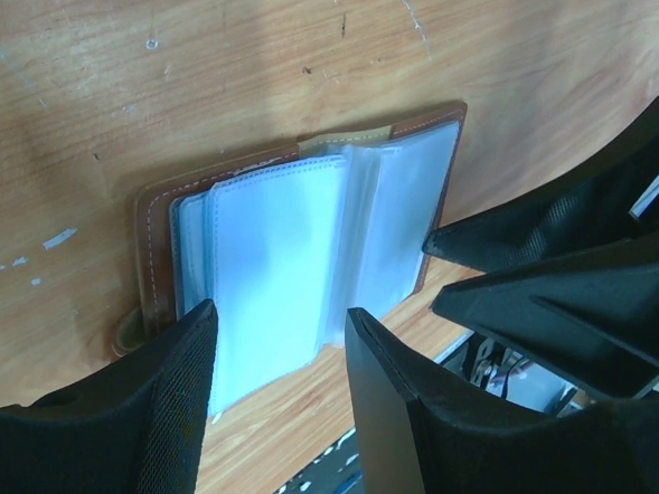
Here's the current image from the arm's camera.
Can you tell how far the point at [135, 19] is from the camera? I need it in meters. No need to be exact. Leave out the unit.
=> 0.11
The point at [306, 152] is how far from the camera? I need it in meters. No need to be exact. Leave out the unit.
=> 0.16
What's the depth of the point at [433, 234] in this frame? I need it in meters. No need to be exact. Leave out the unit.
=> 0.24
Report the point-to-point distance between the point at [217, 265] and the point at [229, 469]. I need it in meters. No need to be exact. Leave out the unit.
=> 0.13
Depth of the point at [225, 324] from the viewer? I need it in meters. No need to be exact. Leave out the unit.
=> 0.16
